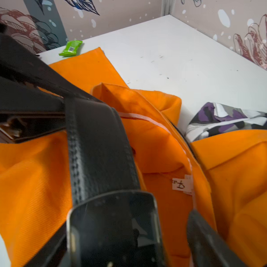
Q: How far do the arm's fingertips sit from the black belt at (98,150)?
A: 1.9 inches
